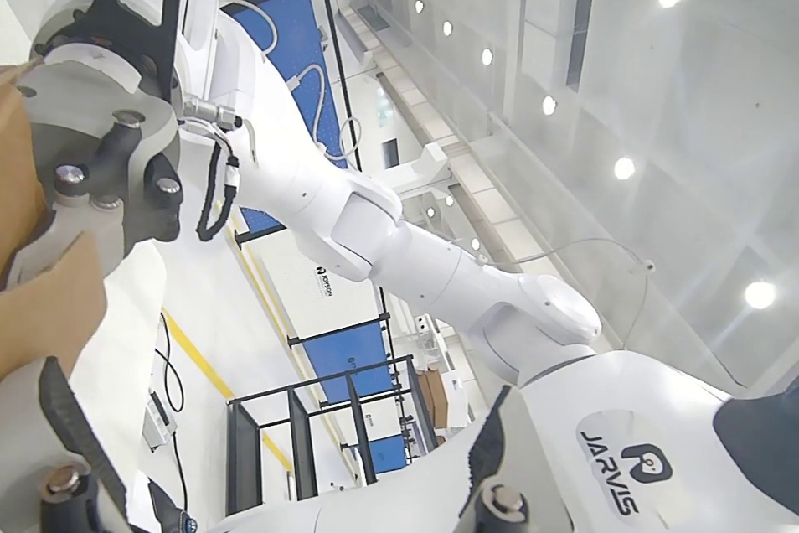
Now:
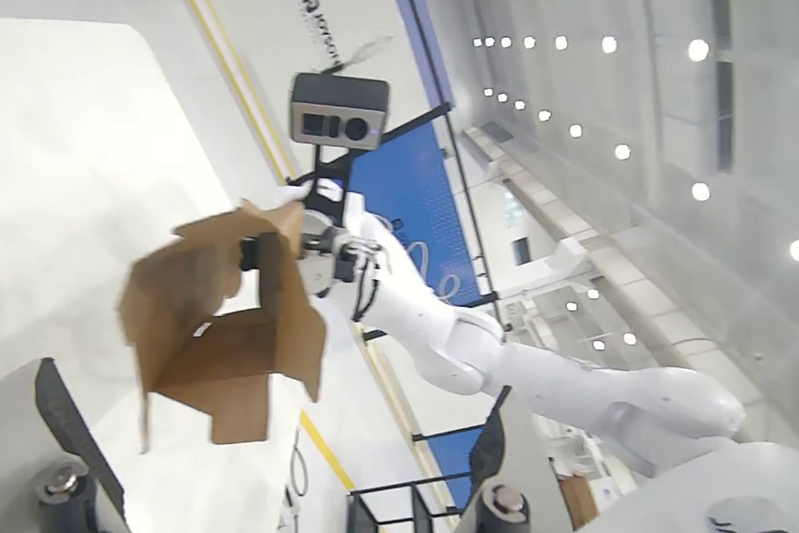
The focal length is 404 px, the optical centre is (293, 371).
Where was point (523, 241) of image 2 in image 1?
[393, 143]
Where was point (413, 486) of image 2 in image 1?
[291, 390]
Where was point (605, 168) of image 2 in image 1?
[470, 73]
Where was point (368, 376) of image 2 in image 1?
[244, 282]
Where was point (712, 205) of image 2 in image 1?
[556, 120]
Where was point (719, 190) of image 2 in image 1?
[564, 105]
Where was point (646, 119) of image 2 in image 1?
[511, 24]
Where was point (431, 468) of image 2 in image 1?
[307, 370]
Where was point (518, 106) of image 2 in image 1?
out of view
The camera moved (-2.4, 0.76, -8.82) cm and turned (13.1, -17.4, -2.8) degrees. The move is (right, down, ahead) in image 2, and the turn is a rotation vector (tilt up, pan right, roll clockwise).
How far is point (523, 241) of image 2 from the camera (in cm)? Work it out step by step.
Match in image 1: (393, 143)
Lens distortion: small
Corrected for the turn = (393, 143) rotated by (-13.1, 17.4, 2.8) degrees = (530, 240)
Disparity in x = 530 - 523 = 7 px, too small to triangulate
Estimated depth ≈ 554.9 cm
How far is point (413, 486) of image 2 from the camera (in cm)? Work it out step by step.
Match in image 1: (291, 390)
Lens distortion: small
Corrected for the turn = (291, 390) rotated by (-13.1, 17.4, 2.8) degrees = (417, 492)
Disparity in y = 492 - 486 = 6 px, too small to triangulate
Estimated depth ≈ 224.1 cm
